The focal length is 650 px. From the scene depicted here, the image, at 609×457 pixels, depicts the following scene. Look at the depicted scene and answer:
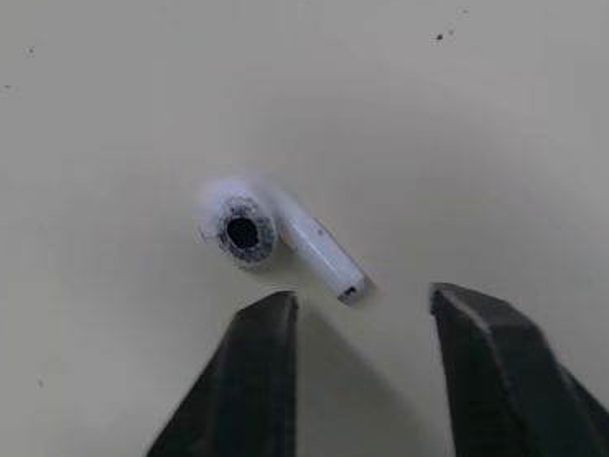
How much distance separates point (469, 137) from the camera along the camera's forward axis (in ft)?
0.41

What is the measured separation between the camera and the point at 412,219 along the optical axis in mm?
119

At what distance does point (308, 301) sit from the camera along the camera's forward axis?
4.49 inches

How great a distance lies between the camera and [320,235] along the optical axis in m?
0.12

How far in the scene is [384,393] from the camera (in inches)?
4.32

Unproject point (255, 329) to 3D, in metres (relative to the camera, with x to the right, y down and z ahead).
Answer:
(-0.006, 0.013, 0.079)

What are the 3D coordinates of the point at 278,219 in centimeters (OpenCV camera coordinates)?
(-0.5, -0.1, 11.6)

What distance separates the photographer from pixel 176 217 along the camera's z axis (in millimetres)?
117

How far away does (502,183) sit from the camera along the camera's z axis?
0.406 ft

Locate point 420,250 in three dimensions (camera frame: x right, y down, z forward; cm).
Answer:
(2.1, 0.4, 11.8)

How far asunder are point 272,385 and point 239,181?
0.06 m

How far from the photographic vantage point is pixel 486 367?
7.3 centimetres

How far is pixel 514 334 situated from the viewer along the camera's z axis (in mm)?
74
